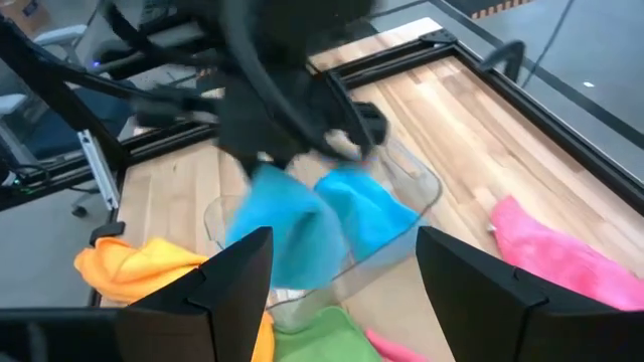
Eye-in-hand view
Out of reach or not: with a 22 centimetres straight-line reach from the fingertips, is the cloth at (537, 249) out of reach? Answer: Yes
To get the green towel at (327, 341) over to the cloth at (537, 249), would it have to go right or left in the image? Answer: Right
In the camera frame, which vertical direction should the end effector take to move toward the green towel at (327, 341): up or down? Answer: Down
